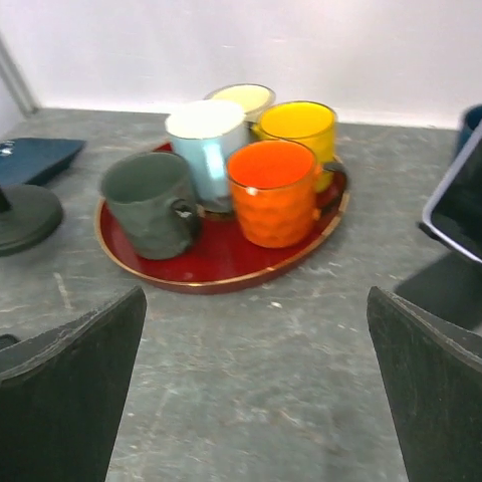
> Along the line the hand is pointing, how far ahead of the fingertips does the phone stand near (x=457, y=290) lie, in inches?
About 4.5 in along the axis.
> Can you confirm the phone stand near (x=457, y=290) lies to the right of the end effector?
yes
